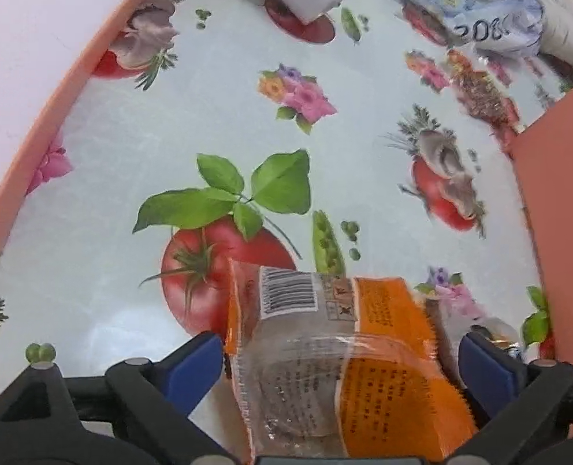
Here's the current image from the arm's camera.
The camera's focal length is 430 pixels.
The camera's distance to the surface at (22, 49) comes out to 19.9 cm.
The surface at (80, 174) has a depth from the camera of 18.7 cm.
For the surface at (557, 71) versus the surface at (42, 41), the deeper object is the surface at (557, 71).
Taking the surface at (400, 273) as the reference, the surface at (482, 246) is farther away by 5.2 cm.
From where the picture was taken, the surface at (474, 3) is about 46.1 cm away.
